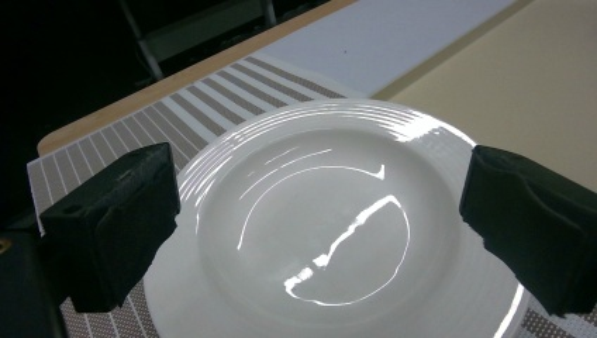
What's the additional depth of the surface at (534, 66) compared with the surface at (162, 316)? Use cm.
15.5 cm.

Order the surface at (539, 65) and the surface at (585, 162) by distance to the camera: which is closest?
The surface at (585, 162).

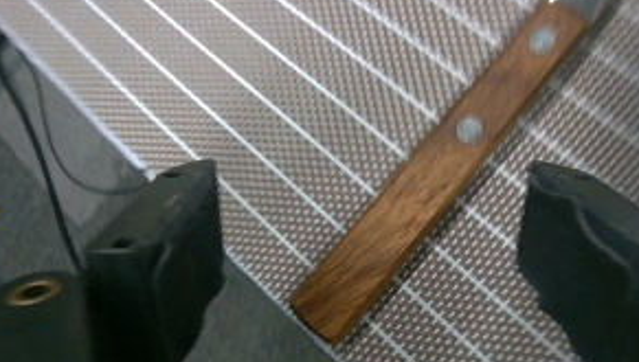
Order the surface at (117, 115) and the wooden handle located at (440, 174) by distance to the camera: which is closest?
The wooden handle located at (440, 174).

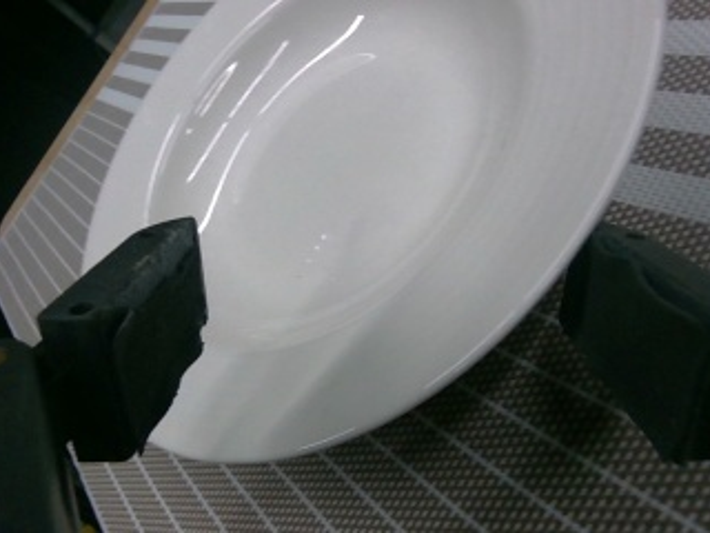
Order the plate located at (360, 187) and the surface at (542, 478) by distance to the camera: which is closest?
The surface at (542, 478).

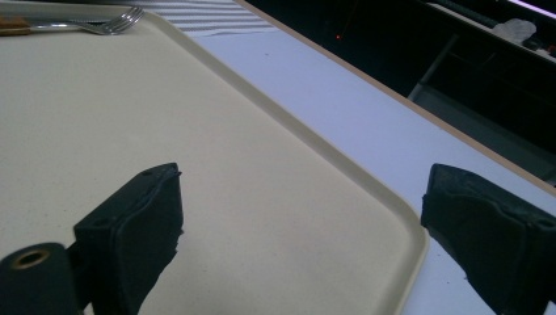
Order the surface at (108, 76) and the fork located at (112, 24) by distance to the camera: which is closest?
The surface at (108, 76).

